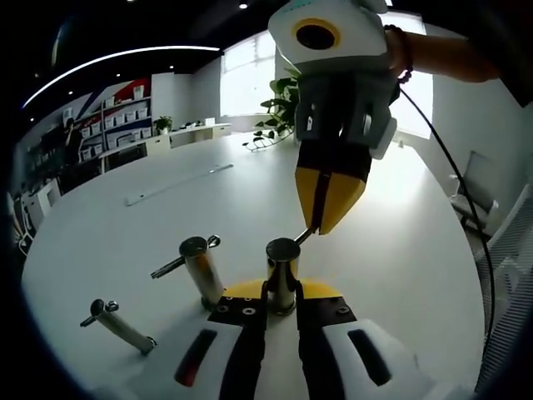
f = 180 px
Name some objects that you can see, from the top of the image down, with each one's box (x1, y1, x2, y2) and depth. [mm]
1. green potted plant: [242, 69, 301, 151], 683 mm
2. white container: [137, 108, 147, 119], 3255 mm
3. green potted plant: [154, 116, 172, 135], 2432 mm

